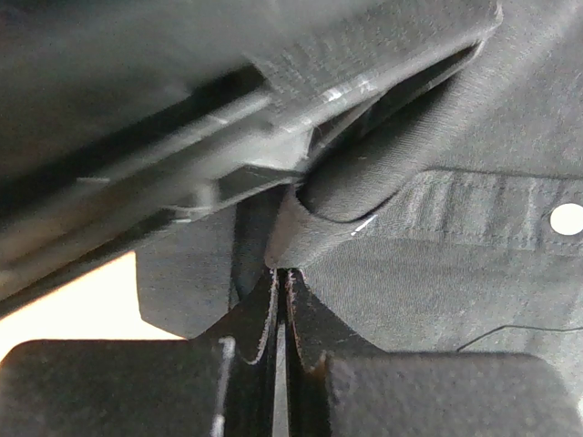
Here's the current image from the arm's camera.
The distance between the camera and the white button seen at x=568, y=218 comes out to 17 cm.
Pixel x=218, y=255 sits 16 cm from the camera.
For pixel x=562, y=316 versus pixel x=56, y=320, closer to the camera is pixel x=56, y=320.
